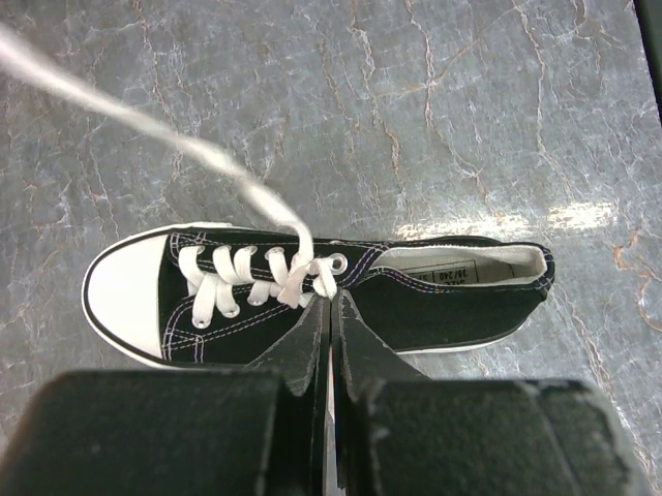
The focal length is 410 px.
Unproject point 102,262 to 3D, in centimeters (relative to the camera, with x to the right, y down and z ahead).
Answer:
(-13.4, 0.8, 22.9)

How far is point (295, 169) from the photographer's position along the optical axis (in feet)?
0.893

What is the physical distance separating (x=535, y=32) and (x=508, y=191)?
0.375ft

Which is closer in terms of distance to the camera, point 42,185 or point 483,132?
point 483,132

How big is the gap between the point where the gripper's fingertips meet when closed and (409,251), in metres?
0.057

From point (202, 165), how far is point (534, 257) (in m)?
0.217

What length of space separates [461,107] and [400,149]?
4.9 centimetres

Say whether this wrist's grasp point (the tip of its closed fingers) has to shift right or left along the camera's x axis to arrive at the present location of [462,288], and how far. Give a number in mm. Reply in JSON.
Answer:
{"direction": "right", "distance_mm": 62}

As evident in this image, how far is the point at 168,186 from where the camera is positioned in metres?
0.280

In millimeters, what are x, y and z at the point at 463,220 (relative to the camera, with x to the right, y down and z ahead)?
(79, -18, 254)

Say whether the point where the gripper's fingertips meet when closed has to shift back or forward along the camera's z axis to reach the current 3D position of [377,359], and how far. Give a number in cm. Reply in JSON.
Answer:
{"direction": "back", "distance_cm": 6.3}

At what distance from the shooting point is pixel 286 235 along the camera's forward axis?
0.727 ft

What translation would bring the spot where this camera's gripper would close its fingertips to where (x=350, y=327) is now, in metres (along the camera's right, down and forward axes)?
(0.005, 0.002, -0.041)

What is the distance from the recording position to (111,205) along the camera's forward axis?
0.928 ft

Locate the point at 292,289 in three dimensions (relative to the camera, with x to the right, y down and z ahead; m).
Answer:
(-0.021, 0.018, 0.185)

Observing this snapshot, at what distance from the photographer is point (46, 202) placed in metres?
0.289

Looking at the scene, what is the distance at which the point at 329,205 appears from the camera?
0.870 ft

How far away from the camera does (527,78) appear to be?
265 mm

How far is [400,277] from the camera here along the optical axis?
0.207m

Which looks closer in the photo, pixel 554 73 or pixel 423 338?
pixel 423 338

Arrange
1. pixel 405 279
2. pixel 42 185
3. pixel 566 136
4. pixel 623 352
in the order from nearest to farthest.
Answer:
pixel 405 279 < pixel 623 352 < pixel 566 136 < pixel 42 185

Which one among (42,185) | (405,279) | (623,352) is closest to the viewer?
(405,279)

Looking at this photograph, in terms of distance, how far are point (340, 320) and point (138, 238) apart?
0.564 ft

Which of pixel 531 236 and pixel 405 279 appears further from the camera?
pixel 531 236

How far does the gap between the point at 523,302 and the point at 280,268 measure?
0.390 ft

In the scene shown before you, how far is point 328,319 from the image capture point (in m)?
0.116

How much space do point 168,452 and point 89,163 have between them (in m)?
0.319
